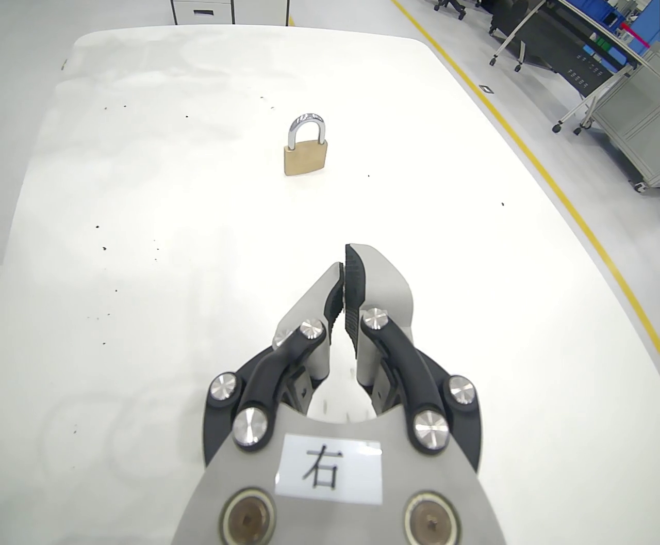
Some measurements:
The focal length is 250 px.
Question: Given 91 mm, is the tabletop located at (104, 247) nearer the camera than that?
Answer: No.

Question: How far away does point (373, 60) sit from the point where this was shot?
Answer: About 39.7 cm.

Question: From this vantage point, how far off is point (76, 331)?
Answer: 16.8 cm from the camera.

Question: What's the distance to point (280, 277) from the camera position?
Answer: It's roughly 20.8 cm from the lens.

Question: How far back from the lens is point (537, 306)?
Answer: Roughly 23.2 cm.

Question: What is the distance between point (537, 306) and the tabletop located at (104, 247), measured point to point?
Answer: Just about 40.1 cm.

